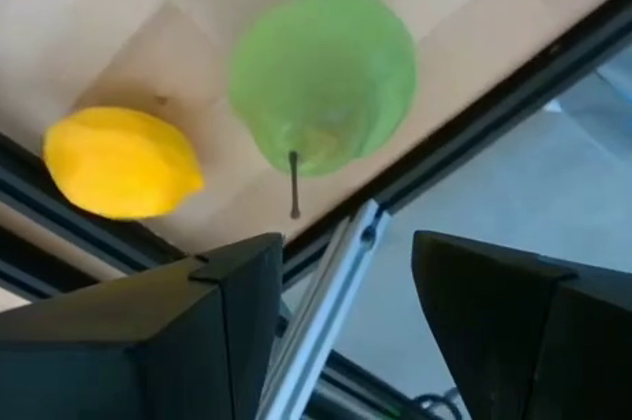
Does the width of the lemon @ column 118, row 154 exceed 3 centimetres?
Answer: yes
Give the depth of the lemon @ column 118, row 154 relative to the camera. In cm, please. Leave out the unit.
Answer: 18.7
